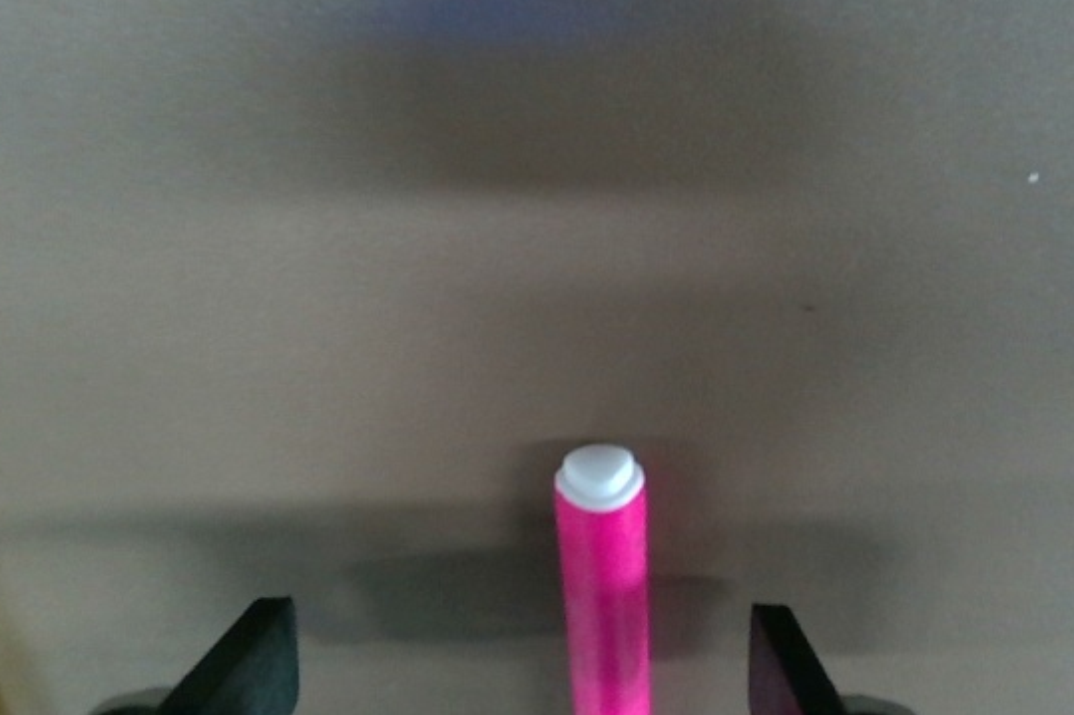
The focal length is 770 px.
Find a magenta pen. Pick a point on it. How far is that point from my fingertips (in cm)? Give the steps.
Where the fingertips would meet: at (530, 620), depth ≈ 16.4 cm
Magenta pen: at (604, 634), depth ≈ 14.2 cm
Ahead = object depth − fingertip depth = 14.2 − 16.4 = -2.2 cm
Right of the fingertips ≈ 1.5 cm
Down from the fingertips ≈ -0.5 cm
Total distance = √(ahead² + right² + down²) = √((-2.2)² + 1.5² + (-0.5)²) = 2.7 cm
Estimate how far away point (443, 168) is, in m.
0.12
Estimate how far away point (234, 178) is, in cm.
12.1
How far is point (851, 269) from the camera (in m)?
0.12
